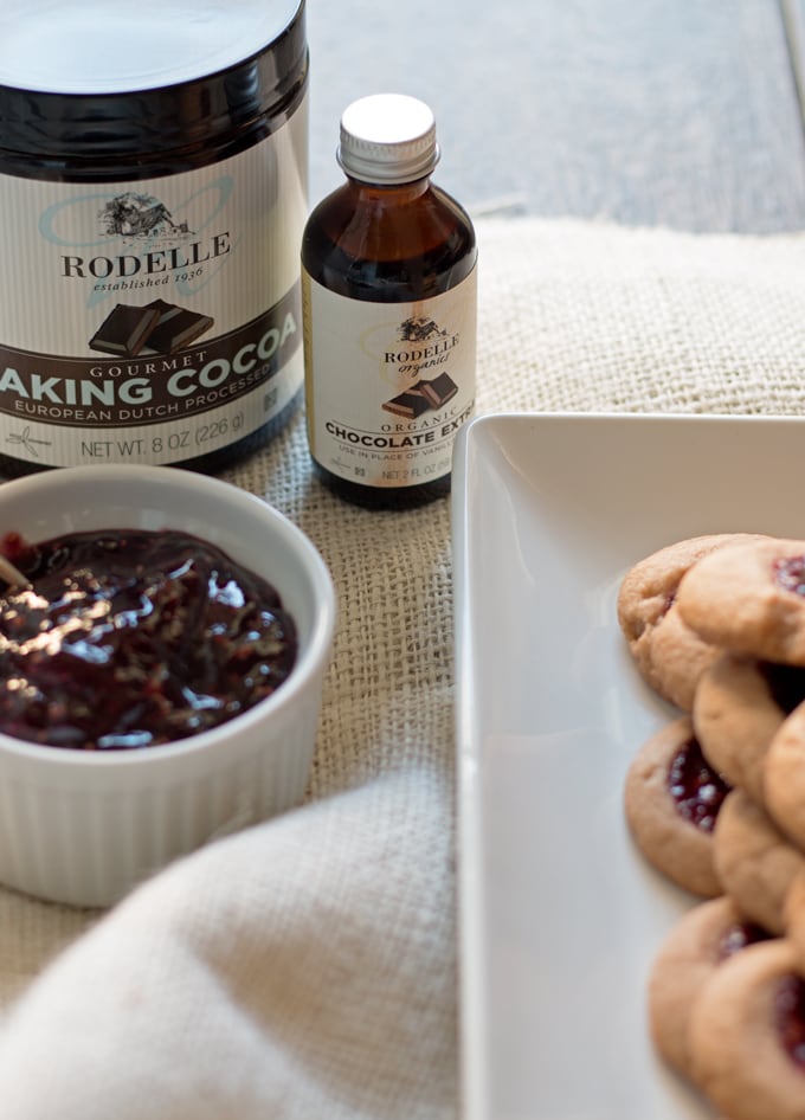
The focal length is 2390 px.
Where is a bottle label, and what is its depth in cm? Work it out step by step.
Location: (387, 381)
Edges: (373, 486), (399, 303)
Size in the image = sqrt((399 - 373)^2 + (486 - 303)^2) = 185 px
Real size: about 4.3 cm
Distance from the camera = focal length * real size / size in the image = 2390 * 4.3 / 185 = 55.6 cm
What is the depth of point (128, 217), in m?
0.521
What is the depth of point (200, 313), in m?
0.545
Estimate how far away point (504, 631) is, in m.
0.525
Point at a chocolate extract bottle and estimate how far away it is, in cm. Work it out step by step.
Location: (387, 314)
Edges: (387, 506), (391, 94)
Size in the image = sqrt((391 - 387)^2 + (506 - 94)^2) = 412 px
Real size: about 9.4 cm
Distance from the camera = focal length * real size / size in the image = 2390 * 9.4 / 412 = 54.5 cm
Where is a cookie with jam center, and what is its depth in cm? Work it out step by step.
Location: (693, 971)
Edges: (657, 1051), (728, 898)
Size in the image = sqrt((728 - 657)^2 + (1051 - 898)^2) = 169 px
Real size: about 3.2 cm
Distance from the camera = focal length * real size / size in the image = 2390 * 3.2 / 169 = 45.3 cm
